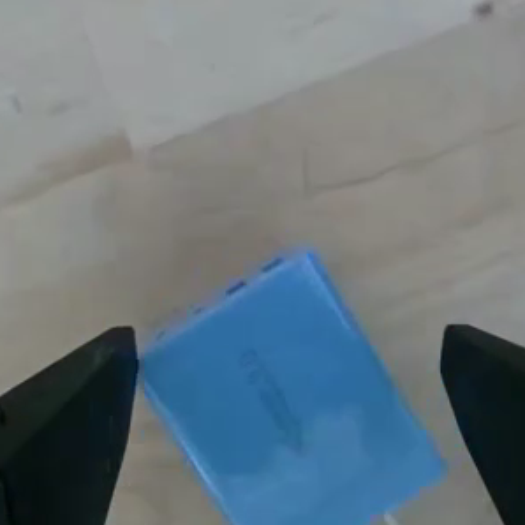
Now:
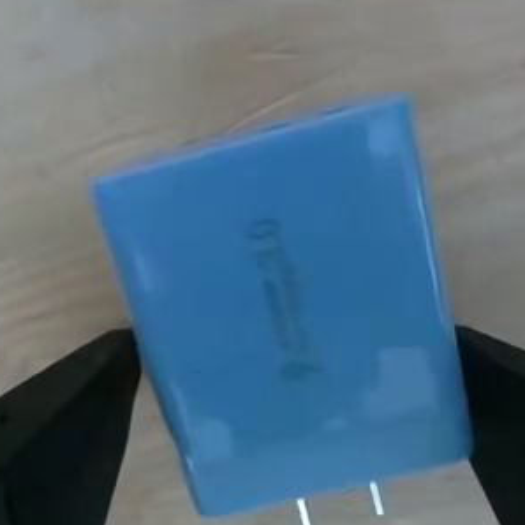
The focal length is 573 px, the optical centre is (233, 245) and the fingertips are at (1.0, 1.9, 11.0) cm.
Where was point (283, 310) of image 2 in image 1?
[277, 408]
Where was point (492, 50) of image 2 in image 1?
[388, 236]
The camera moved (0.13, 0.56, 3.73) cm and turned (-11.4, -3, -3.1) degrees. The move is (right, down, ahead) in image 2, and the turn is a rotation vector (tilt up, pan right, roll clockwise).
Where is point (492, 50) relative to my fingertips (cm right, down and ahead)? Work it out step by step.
Same point in image 1: (388, 236)
Lens distortion: small
With the camera's turn undone = (388, 236) rotated by (11.4, 3, 3.1) degrees = (428, 129)
Parallax in y = 129 - 50 = 79 px
Pixels from centre = 129 - 245 = -116 px
Depth = (focal length * move down - pixels from centre * move ahead) / parallax = (573 * 0.56 - (-116) * 3.73) / 79 = (320.88 - (-432.68)) / 79 = 753.56 / 79 = 9.5 cm
Right of the camera = (x - centre x) * depth / focal length = (492 - 233) * 9.5 / 573 = 4.3 cm
Down from the camera = (y - centre y) * depth / focal length = (50 - 245) * 9.5 / 573 = -3.2 cm
Offset = (right, down, depth) - fingertips = (4.3, -3.2, 9.5) - (1.0, 1.9, 11.0) = (3.3, -5.1, -1.5) cm
Between the fingers? no
